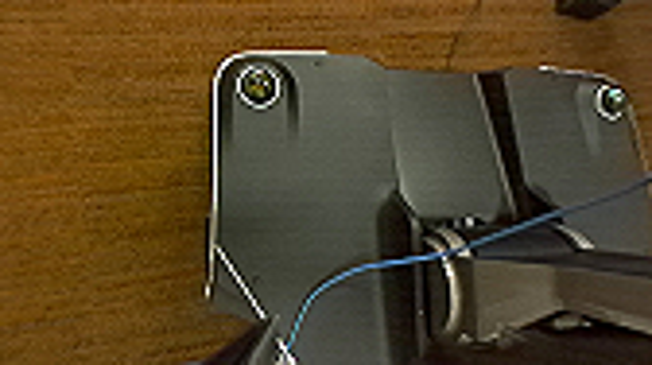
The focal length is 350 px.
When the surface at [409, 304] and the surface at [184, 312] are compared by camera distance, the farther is the surface at [184, 312].
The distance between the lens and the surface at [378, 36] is 79.2 cm.
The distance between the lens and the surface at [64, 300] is 61.8 cm.
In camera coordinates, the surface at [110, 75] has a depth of 67.1 cm.
